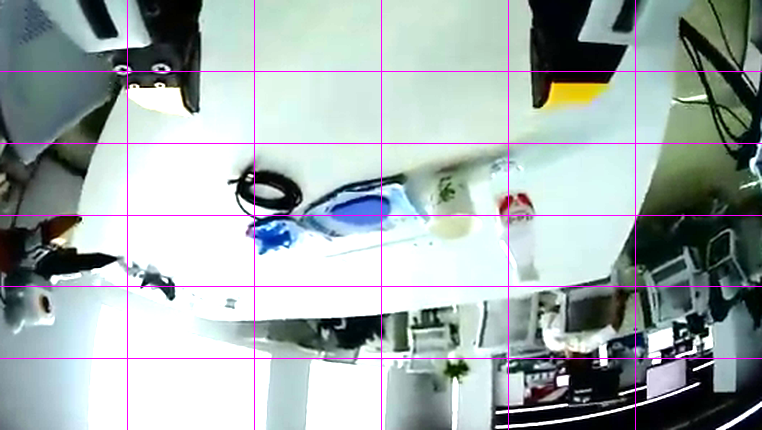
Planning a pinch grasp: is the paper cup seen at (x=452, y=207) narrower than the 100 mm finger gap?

Yes

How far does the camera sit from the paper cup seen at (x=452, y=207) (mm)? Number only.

390

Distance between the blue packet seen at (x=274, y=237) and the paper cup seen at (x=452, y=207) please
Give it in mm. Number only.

384

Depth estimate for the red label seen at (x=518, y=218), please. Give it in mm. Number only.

344

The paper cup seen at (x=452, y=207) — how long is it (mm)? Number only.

89

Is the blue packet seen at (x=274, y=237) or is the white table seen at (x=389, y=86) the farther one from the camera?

blue packet

